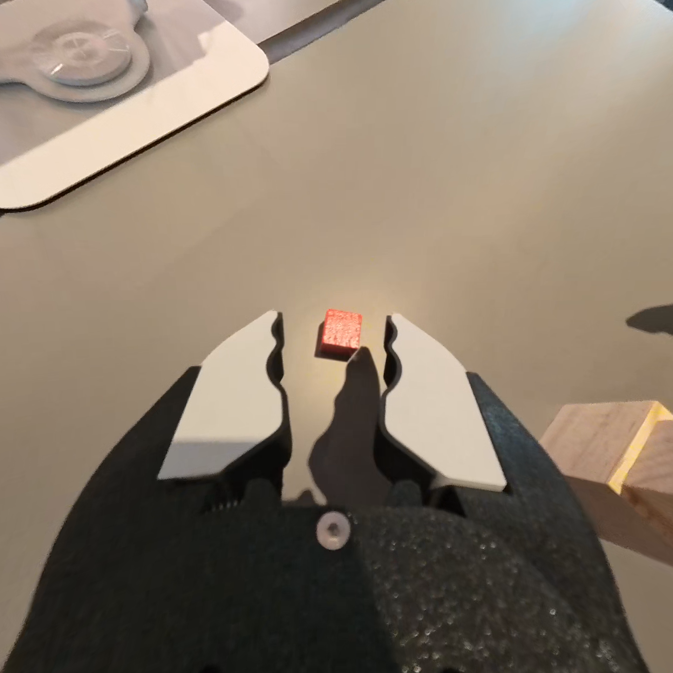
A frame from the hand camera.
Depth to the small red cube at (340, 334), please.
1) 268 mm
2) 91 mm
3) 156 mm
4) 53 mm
3)

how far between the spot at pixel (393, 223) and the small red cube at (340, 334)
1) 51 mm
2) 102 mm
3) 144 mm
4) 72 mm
2)

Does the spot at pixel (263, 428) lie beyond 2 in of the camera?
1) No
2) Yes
2)

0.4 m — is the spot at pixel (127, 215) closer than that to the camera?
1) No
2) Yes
2)

